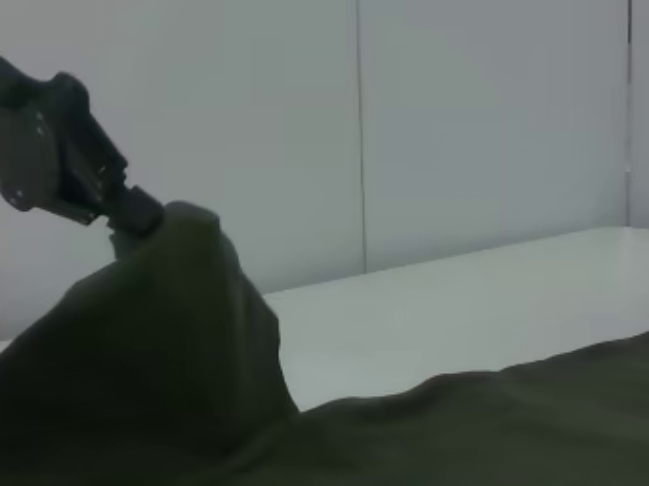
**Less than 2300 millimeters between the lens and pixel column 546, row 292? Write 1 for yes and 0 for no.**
1

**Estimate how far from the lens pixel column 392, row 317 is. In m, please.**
0.934 meters

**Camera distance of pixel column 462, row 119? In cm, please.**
121.1 centimeters

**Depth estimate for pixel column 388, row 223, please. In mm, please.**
1168 millimeters

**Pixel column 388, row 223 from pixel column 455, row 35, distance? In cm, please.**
20.9 centimeters

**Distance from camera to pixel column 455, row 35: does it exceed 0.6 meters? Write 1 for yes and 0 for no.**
1

